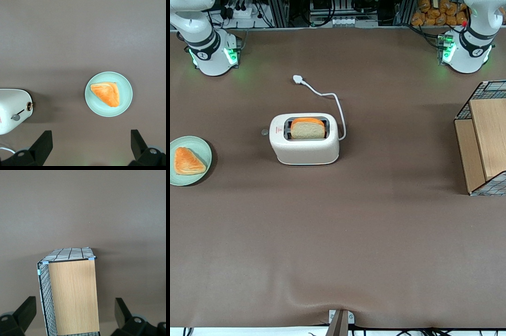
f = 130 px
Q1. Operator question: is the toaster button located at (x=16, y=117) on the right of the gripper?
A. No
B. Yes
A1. A

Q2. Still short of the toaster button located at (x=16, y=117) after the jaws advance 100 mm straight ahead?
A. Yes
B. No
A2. A

